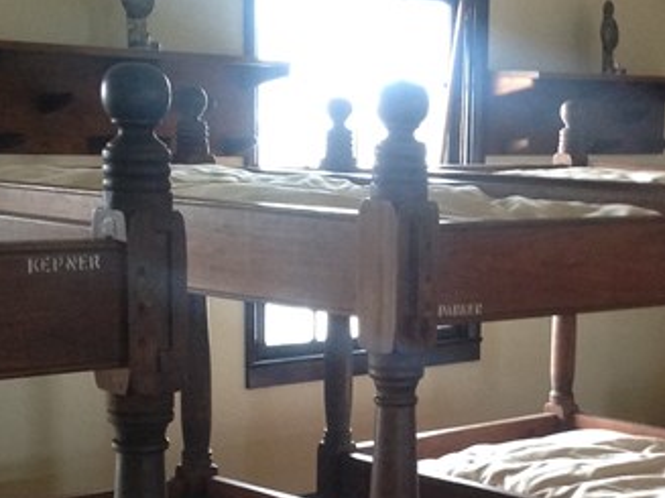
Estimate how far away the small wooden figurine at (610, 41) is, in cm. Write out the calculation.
Edge pixels: (607, 0), (611, 74)
Real size ≈ 25.4 cm
Apparent size = √((611 − 607)² + (74 − 0)²) = 74 px
Focal length ≈ 1610 px
Depth = focal length × real size / apparent size = 1610 × 25.4 / 74 = 552.6 cm
